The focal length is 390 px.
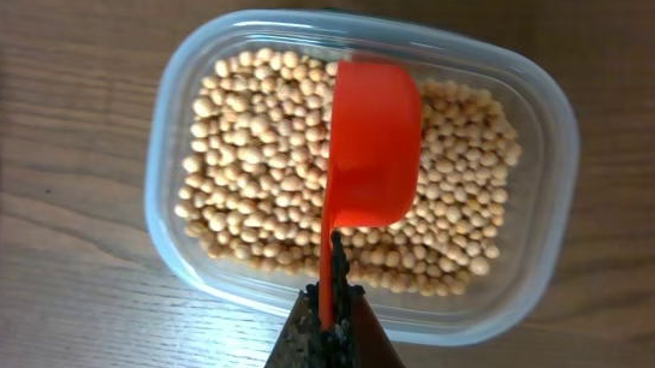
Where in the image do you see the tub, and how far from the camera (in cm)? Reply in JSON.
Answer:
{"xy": [168, 211], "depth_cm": 15.6}

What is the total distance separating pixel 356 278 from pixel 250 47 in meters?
0.108

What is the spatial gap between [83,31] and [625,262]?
1.091 ft

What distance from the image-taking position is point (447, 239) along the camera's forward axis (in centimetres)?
17.6

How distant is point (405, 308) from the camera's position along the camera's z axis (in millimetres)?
163

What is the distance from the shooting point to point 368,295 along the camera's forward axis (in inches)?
6.60

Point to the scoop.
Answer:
[371, 143]

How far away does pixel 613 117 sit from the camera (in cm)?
21.0

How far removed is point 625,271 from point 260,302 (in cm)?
20.2

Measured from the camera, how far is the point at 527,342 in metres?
0.225

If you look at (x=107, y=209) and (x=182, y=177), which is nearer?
(x=182, y=177)

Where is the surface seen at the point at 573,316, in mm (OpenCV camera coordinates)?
(139, 75, 222)

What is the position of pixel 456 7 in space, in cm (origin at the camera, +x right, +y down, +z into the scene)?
(6.9, -9.4, 20.8)

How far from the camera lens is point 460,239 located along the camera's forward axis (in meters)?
0.173

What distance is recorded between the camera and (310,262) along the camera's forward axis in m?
0.171

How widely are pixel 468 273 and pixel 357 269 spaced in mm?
49

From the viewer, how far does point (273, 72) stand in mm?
163

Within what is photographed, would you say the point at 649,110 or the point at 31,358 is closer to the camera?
the point at 649,110

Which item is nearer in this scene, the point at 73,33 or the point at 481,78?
the point at 481,78
